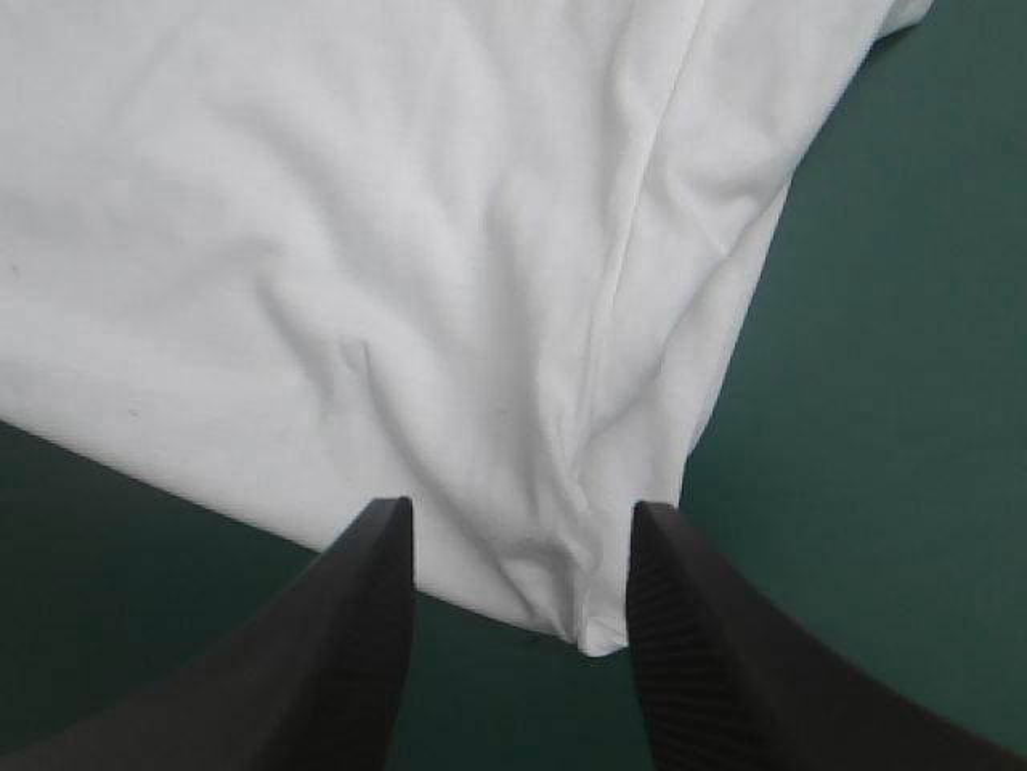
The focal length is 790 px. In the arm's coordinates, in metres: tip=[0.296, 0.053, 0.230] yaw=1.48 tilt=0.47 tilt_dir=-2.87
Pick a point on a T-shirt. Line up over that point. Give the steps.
T-shirt: pixel (340, 252)
Spot straight below the gripper: (581, 488)
Error right in the picture ~ -0.091 m
Error up in the picture ~ 0.078 m
Picture right, in the arm's axes = (cos(yaw), sin(yaw)) = (cos(1.48), sin(1.48)) = (0.091, 0.996)
Picture up, in the arm's axes = (-sin(yaw), cos(yaw)) = (-0.996, 0.091)
Move = error right * picture right + error up * picture up = -0.091 * (0.091, 0.996) + 0.078 * (-0.996, 0.091) = (-0.086, -0.084) m
Goal = tip + move = (0.296, 0.053) + (-0.086, -0.084) = (0.210, -0.031) m
Distance to move = sqrt((-0.086)**2 + (-0.084)**2) = 0.120 m
Lined up already (within 0.02 m)? 0.120 >= 0.02, so no
